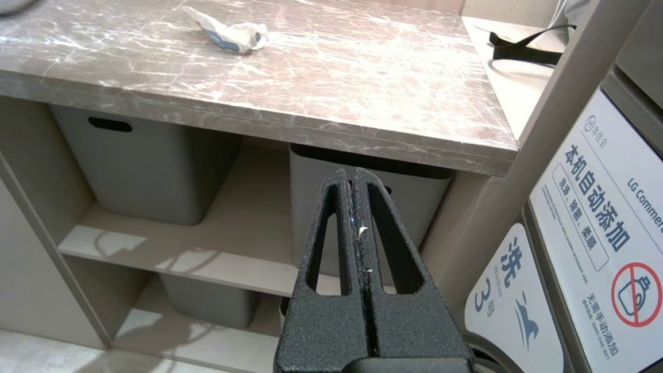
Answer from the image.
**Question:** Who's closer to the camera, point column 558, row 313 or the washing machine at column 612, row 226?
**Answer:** The washing machine at column 612, row 226.

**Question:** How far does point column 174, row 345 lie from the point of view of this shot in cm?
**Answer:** 100.5 centimetres.

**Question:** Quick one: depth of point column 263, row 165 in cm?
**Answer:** 97.9 centimetres.

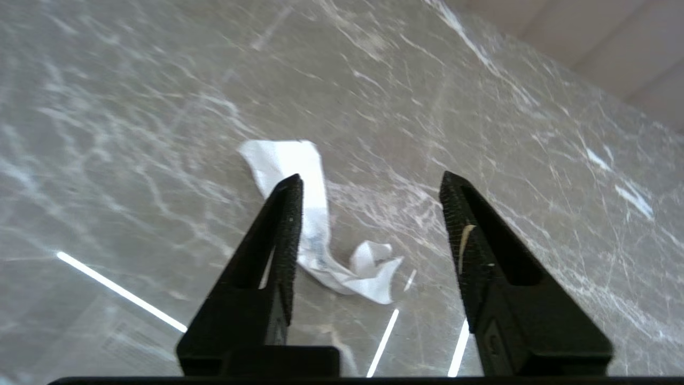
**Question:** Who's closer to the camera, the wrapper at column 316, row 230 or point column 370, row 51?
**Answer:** The wrapper at column 316, row 230.

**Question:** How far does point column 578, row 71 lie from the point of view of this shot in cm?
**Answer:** 42.2 centimetres.

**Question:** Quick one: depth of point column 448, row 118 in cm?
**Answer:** 33.7 centimetres.

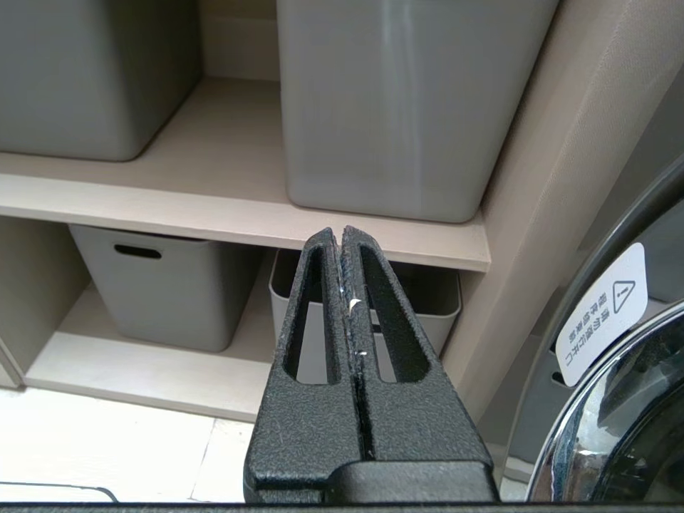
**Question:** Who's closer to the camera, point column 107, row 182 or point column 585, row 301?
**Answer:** Point column 585, row 301.

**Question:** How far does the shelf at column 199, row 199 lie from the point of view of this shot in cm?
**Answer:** 57.3 centimetres.

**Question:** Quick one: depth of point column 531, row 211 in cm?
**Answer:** 43.3 centimetres.

